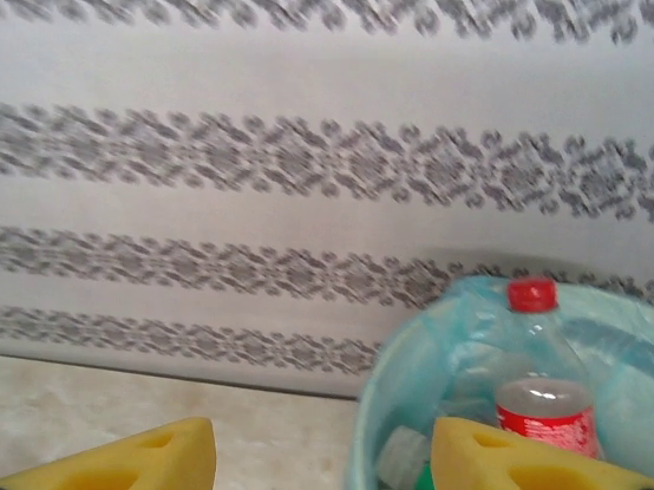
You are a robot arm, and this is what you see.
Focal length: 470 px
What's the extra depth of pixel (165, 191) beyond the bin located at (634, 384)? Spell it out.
Eight centimetres.

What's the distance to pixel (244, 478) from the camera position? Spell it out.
Fifty-one centimetres.

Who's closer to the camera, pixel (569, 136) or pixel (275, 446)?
Pixel (569, 136).

